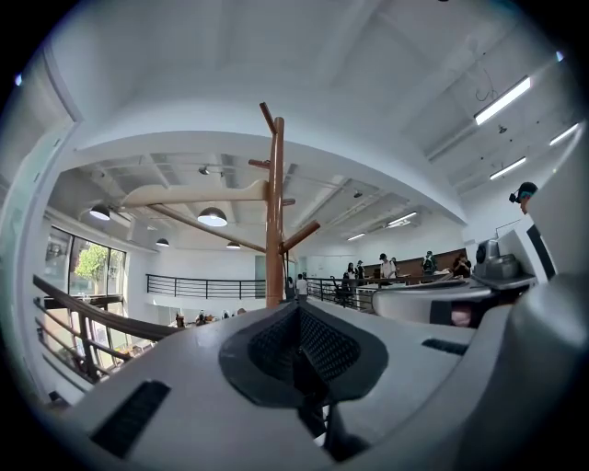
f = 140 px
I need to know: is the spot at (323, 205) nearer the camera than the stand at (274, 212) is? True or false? False.
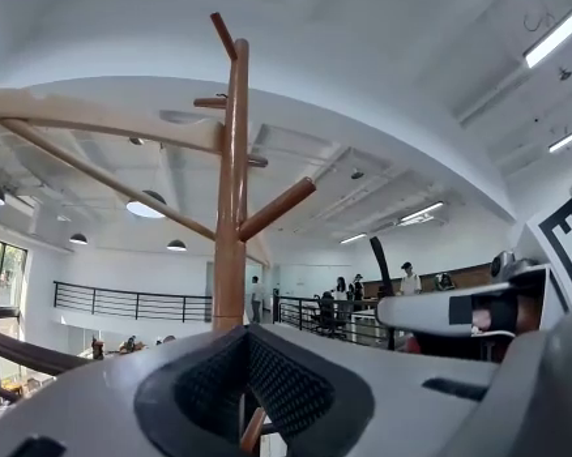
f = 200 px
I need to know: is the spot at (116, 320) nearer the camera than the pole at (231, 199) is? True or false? False.
